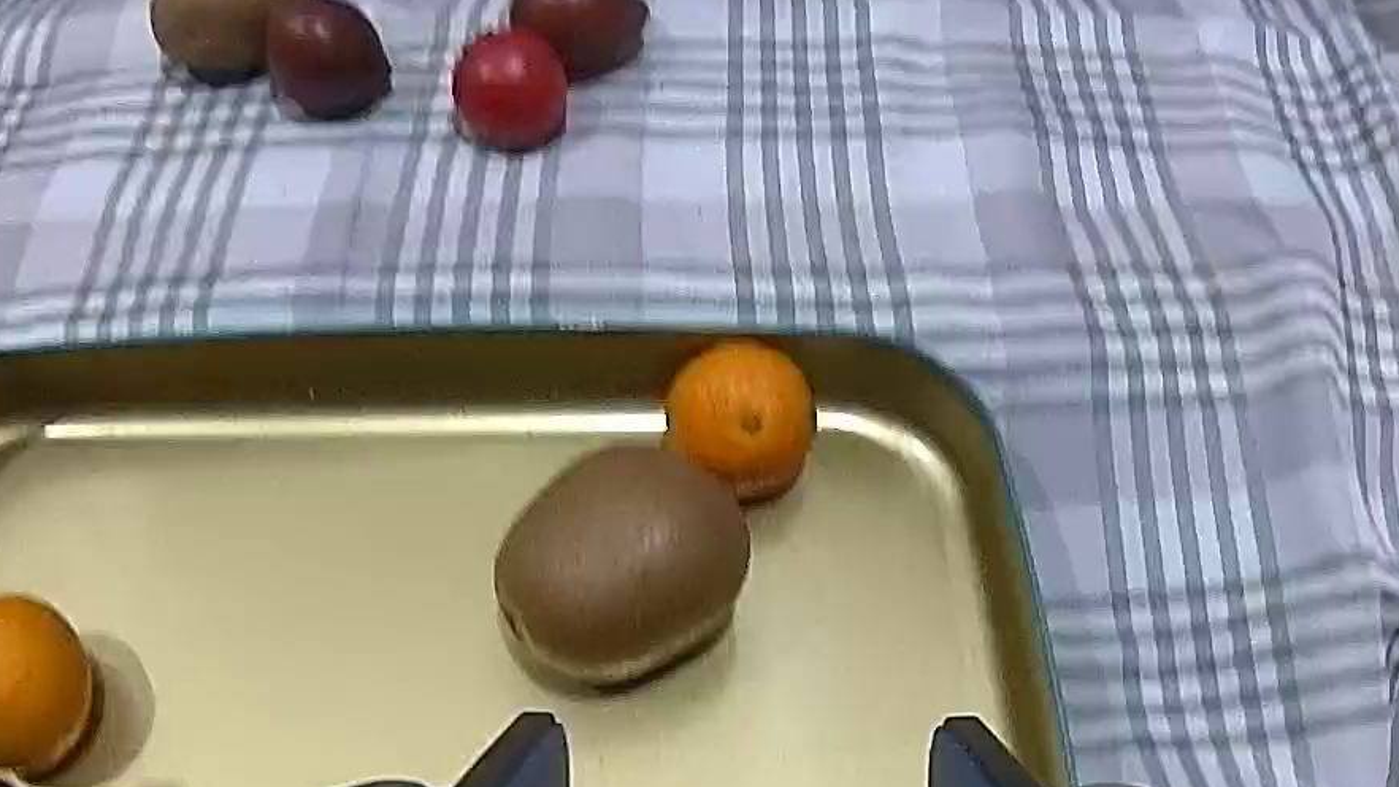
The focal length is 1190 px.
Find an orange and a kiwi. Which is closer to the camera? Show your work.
Orange: at (739, 418), depth: about 29.6 cm
Kiwi: at (624, 567), depth: about 26.0 cm
Compare the depths: 26.0 < 29.6
Closer: kiwi
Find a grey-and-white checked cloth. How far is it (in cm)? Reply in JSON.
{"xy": [1203, 124], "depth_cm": 37.5}
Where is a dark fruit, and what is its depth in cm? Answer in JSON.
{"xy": [327, 56], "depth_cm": 33.1}
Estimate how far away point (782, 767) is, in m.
0.280
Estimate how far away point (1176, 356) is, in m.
0.327
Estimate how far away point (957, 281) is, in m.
0.333
